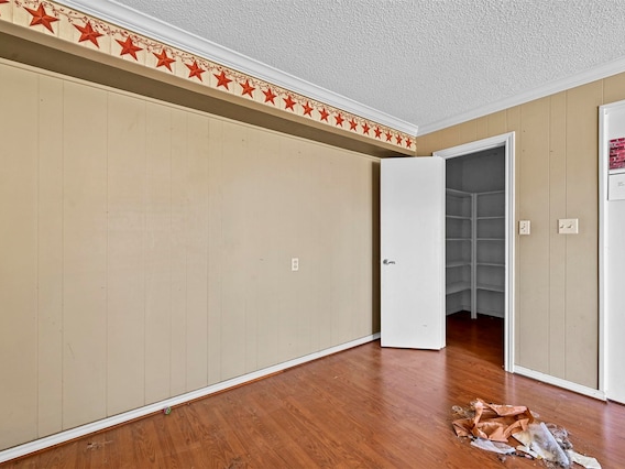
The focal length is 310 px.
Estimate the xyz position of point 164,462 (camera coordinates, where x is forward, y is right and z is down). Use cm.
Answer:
(170, -80, 125)

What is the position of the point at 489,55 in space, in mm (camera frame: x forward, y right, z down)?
(2113, 1244, -1256)

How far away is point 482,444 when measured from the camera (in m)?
1.76

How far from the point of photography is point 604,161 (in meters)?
2.21

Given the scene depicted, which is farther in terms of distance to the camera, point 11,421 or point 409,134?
point 409,134

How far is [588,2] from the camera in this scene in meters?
1.62

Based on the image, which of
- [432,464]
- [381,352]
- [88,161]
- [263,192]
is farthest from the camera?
[381,352]

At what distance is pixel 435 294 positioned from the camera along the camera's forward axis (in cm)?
327

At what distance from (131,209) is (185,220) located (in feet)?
1.14

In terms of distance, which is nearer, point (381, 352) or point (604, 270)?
point (604, 270)

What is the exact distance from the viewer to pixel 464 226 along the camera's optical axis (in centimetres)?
479

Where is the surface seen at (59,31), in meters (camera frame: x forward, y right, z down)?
(1.63, -1.30, -1.05)

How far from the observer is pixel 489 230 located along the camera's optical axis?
4603 mm

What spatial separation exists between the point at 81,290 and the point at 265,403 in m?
1.45

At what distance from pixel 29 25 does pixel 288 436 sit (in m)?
2.63

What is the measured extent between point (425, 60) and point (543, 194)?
151cm

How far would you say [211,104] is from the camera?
2254 millimetres

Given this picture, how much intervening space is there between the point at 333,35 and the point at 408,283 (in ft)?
8.09

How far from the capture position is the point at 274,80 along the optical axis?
7.92 ft

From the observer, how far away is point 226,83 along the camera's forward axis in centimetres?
220

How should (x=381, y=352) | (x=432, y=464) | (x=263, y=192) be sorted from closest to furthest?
(x=432, y=464) < (x=263, y=192) < (x=381, y=352)

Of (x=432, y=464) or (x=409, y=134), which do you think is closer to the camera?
(x=432, y=464)

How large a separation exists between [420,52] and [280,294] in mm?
2213
